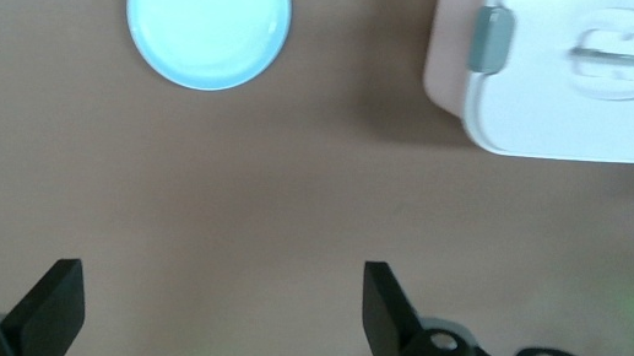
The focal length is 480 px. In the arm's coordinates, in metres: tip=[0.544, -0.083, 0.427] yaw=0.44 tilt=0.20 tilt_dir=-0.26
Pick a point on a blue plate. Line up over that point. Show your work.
Blue plate: at (209, 9)
Going straight down, the gripper lands at: (190, 87)
Gap right in the image ≈ 0.026 m
Gap up in the image ≈ 0.091 m
Image right, in the arm's axes = (cos(yaw), sin(yaw)) = (cos(0.44), sin(0.44)) = (0.905, 0.426)
Image up, in the arm's axes = (-sin(yaw), cos(yaw)) = (-0.426, 0.905)
Move = gap right · image right + gap up · image up = 0.026 · (0.905, 0.426) + 0.091 · (-0.426, 0.905) = (-0.015, 0.093) m
Target = tip + move = (0.544, -0.083) + (-0.015, 0.093) = (0.529, 0.010) m
Length of the move = √((-0.015)² + 0.093²) = 0.094 m
Lined up before the move (within 0.02 m)? 0.094 ≥ 0.02, so no
